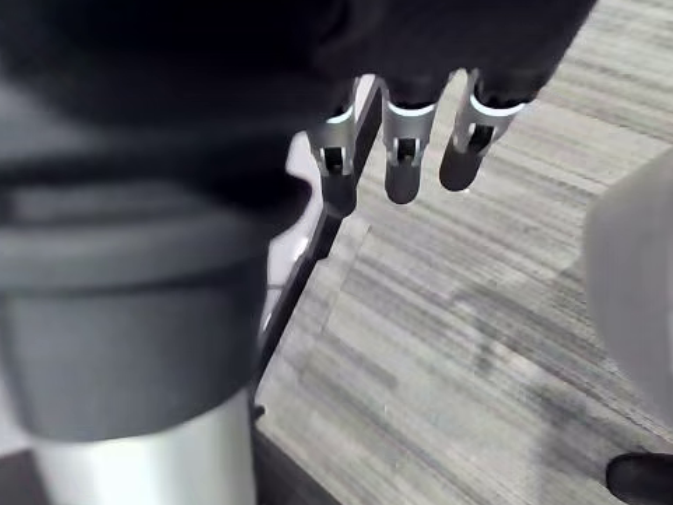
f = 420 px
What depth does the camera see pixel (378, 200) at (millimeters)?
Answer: 771 millimeters
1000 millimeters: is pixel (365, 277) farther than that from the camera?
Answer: no
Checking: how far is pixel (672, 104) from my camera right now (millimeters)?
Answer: 560 millimeters
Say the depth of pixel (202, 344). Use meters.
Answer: 0.061 meters
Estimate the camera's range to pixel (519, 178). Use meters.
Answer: 0.648 meters
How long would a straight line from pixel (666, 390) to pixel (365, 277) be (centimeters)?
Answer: 62.3 centimeters
